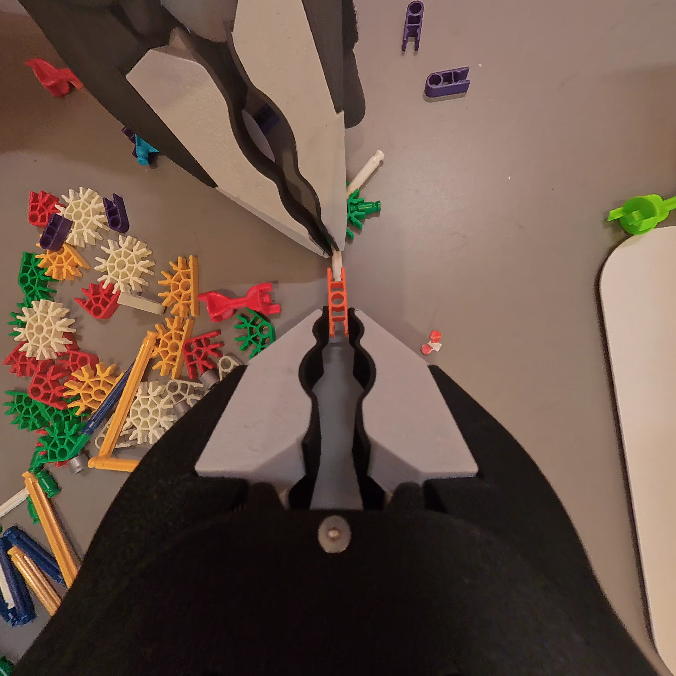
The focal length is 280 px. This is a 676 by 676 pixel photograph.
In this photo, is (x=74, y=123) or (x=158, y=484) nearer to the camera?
(x=158, y=484)

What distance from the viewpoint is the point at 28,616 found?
0.585 ft

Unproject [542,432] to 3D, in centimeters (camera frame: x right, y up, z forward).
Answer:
(10.9, -5.0, 15.1)

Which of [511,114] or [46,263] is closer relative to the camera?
[511,114]

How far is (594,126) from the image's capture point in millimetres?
154

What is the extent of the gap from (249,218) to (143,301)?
0.081 meters

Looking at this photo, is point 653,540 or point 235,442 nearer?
point 235,442

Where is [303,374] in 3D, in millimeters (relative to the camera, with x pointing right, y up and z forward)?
(-11, -12, 91)

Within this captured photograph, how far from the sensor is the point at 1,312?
196mm

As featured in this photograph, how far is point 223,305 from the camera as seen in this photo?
0.164 meters

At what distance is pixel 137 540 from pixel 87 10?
5.60 inches

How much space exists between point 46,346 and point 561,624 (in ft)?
0.846

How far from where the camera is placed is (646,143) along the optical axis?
0.150 metres

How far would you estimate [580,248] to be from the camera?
0.500 feet

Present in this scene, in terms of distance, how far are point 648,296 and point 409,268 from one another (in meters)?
0.119

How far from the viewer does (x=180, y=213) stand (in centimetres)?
18.3

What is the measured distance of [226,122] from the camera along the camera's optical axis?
0.347 feet

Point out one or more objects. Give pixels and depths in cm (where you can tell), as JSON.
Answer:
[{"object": "orange connector", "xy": [337, 300]}, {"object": "green connector", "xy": [356, 214], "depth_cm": 16.2}]
